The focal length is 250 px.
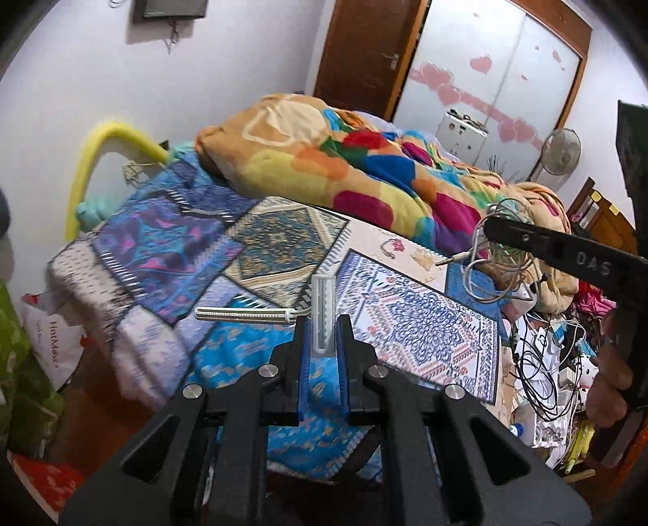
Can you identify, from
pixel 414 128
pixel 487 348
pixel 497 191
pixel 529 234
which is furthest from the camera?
pixel 414 128

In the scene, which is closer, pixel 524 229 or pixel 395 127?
pixel 524 229

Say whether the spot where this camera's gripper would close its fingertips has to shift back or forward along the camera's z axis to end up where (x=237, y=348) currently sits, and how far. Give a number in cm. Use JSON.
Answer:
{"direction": "forward", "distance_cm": 15.6}

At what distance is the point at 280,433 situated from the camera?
0.883ft

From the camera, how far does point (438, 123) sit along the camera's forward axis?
170.9 centimetres

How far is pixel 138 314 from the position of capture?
0.25m

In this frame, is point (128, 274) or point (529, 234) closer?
point (529, 234)

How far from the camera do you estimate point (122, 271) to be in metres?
0.27

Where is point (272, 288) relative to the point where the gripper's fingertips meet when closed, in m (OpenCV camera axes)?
(-0.076, 0.005, 0.227)

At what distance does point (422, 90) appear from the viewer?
5.152 ft

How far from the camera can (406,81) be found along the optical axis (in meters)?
1.57

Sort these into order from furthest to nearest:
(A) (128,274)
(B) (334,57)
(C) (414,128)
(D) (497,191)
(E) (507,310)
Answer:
(B) (334,57), (C) (414,128), (D) (497,191), (E) (507,310), (A) (128,274)

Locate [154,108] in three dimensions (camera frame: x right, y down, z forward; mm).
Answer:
(-815, -736, 813)

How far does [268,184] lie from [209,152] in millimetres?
217

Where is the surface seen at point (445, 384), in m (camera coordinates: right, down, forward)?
(0.174, 0.177, 0.295)

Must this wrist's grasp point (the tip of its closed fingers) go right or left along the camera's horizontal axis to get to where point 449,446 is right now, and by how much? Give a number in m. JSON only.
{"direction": "right", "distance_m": 0.034}

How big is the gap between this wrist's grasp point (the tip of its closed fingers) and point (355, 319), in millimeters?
224

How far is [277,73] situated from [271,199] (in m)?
1.93

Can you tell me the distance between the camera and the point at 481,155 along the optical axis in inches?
68.46

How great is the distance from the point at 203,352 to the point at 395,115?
7.129 ft

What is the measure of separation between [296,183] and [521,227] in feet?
1.56

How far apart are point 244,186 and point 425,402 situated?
1.949 ft

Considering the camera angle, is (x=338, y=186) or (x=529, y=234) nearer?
(x=529, y=234)

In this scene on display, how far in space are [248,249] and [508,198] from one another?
2.300ft

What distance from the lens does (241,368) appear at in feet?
0.89

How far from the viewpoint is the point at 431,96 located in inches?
62.03

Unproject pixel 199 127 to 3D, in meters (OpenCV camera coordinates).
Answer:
(-0.760, -0.817, 1.216)
